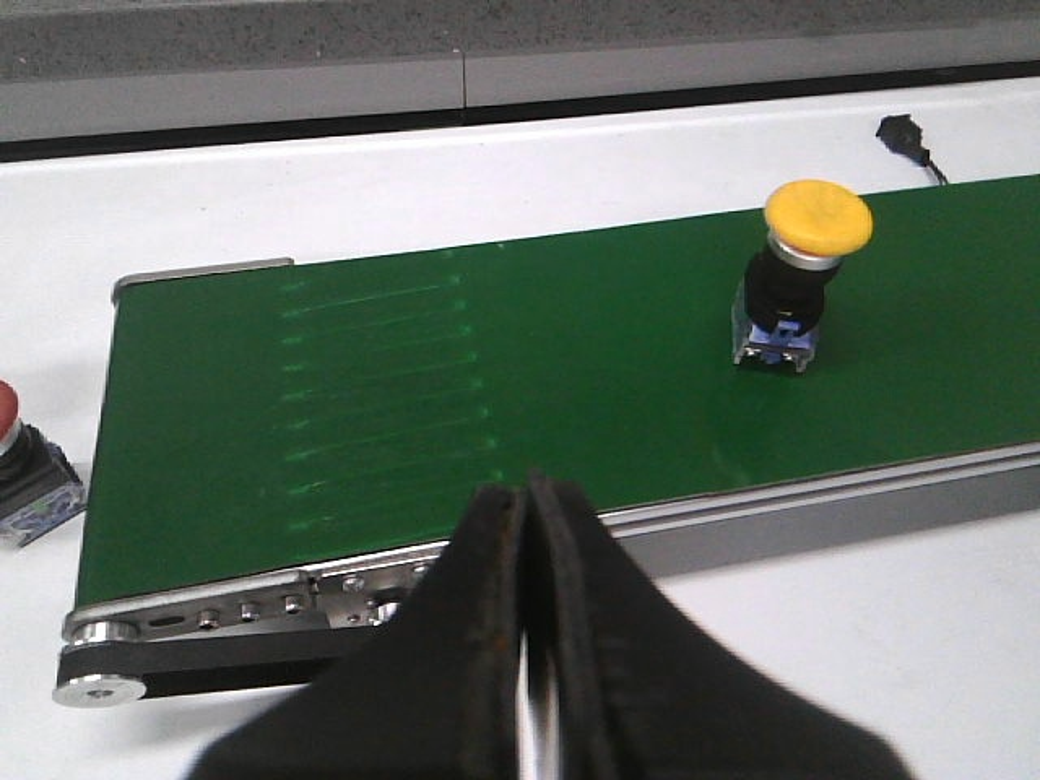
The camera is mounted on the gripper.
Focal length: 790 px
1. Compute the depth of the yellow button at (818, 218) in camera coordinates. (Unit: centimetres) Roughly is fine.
About 28 centimetres.
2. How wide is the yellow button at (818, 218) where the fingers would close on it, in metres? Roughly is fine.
0.04 metres wide.
